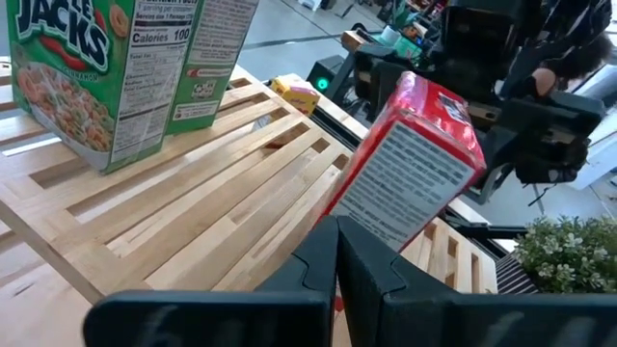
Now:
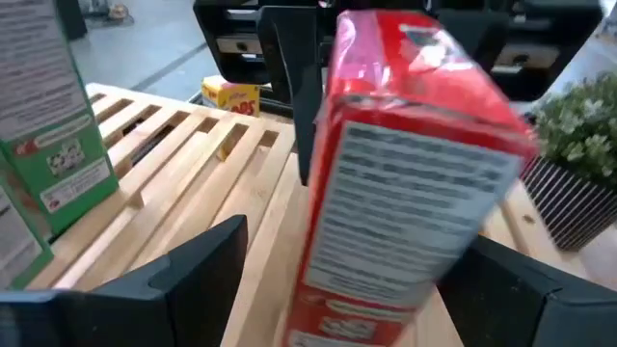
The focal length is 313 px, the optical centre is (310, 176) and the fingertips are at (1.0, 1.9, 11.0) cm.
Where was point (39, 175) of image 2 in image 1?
[184, 93]
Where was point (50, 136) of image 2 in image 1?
[206, 72]
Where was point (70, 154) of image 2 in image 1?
[206, 89]
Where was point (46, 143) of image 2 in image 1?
[202, 75]
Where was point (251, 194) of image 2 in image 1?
[297, 176]
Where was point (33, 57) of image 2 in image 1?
[232, 22]
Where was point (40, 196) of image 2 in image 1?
[176, 106]
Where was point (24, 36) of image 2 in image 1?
[237, 9]
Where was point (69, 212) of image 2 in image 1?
[180, 126]
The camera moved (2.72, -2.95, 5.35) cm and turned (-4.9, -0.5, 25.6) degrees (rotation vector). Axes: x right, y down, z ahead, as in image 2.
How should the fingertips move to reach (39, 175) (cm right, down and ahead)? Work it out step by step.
In image 1: (184, 93)
Lens distortion: small
Without the rotation = (184, 93) rotated by (4.9, 0.5, -25.6) degrees = (155, 129)
Parallax in x = 155 - 39 = 116 px
Pixels from centre = 155 - 310 = -155 px
Depth = (focal length * move right - pixels from centre * move ahead) / parallax = (313 * 2.72 - (-155) * 5.35) / 116 = (851.36 - (-829.25)) / 116 = 1680.61 / 116 = 14.5 cm
Right of the camera ≈ -12.8 cm
Down from the camera ≈ 0.0 cm
Offset = (right, down, depth) - fingertips = (-12.8, 0.0, 14.5) - (1.0, 1.9, 11.0) = (-13.8, -1.9, 3.5) cm
If I closed now, would that point be between the fingertips? no
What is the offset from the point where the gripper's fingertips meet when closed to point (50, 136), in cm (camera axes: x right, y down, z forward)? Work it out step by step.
In image 1: (206, 72)
Lens distortion: small
Without the rotation = (206, 72) rotated by (4.9, 0.5, -25.6) degrees = (165, 99)
Parallax in x = 165 - 50 = 115 px
Pixels from centre = 165 - 310 = -145 px
Depth = (focal length * move right - pixels from centre * move ahead) / parallax = (313 * 2.72 - (-145) * 5.35) / 115 = (851.36 - (-775.75)) / 115 = 1627.11 / 115 = 14.1 cm
Right of the camera ≈ -11.9 cm
Down from the camera ≈ -1.8 cm
Offset = (right, down, depth) - fingertips = (-11.9, -1.8, 14.1) - (1.0, 1.9, 11.0) = (-12.9, -3.7, 3.1) cm
If I closed now, would that point be between the fingertips? no
